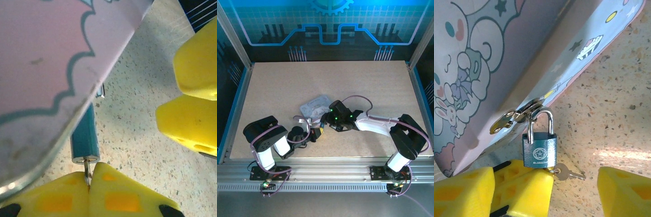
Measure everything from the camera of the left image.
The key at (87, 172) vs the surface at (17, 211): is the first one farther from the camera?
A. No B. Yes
B

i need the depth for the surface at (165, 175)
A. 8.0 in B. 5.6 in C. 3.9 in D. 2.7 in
A

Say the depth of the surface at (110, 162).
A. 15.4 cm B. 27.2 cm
A

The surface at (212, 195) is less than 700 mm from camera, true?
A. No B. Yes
B

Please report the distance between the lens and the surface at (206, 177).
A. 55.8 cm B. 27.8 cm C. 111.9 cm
B

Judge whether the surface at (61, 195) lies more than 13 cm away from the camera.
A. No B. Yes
A

